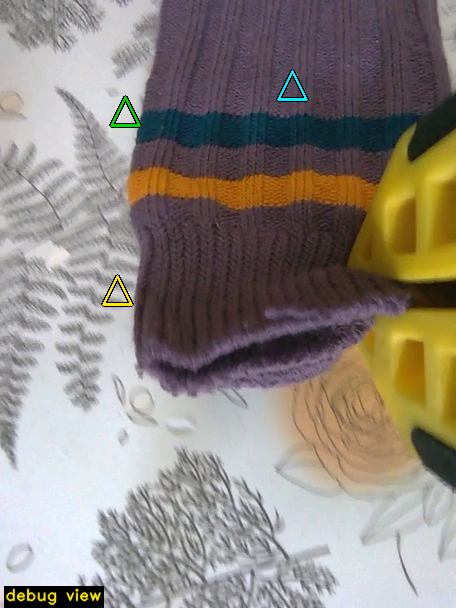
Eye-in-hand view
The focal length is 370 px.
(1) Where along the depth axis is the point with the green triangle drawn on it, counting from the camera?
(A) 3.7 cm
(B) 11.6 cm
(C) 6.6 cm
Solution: (B) 11.6 cm
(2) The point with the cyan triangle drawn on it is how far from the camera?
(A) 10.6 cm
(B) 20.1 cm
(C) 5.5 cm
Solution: (A) 10.6 cm
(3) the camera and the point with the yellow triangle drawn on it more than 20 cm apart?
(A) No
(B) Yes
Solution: (A) No
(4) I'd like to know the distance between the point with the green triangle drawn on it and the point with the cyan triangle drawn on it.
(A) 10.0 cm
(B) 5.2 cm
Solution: (B) 5.2 cm
